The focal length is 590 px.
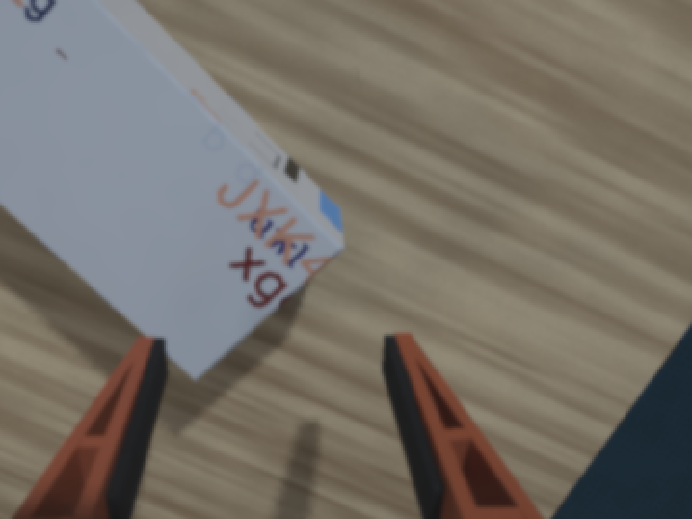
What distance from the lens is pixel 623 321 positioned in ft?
0.564

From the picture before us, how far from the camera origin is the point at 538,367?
0.176m

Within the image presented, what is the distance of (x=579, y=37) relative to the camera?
147mm

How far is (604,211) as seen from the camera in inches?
6.36

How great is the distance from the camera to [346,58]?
0.146 meters

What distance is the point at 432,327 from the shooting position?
0.560ft

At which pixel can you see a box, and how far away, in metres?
(64, 101), 0.111 metres

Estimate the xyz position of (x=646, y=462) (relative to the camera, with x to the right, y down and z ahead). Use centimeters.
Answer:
(53.3, 35.9, 114.1)

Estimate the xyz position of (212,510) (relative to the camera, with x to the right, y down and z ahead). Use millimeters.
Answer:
(-42, 78, 188)

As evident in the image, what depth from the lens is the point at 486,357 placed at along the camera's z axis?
6.86 inches

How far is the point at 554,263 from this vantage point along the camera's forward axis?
166 millimetres
